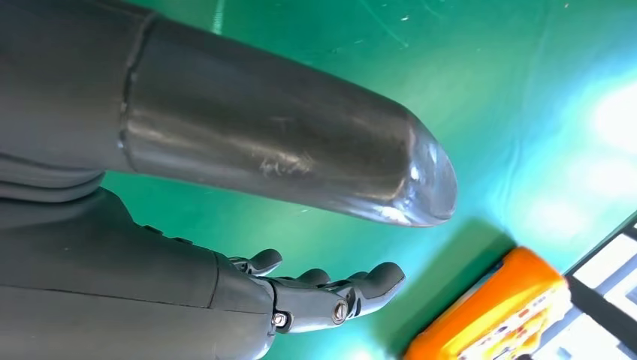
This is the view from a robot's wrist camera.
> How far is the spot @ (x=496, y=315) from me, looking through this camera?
From where the picture was taken, the spot @ (x=496, y=315) is about 409 mm away.
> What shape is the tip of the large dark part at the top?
Rounded and tapered.
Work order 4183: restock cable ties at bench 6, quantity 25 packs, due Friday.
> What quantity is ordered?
25 packs
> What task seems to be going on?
A robot hand seems to be reaching near an orange object, perhaps to pick it up.
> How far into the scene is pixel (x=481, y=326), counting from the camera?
The camera sees pixel (x=481, y=326) at a depth of 413 mm.
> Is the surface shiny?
Yes, it reflects light.
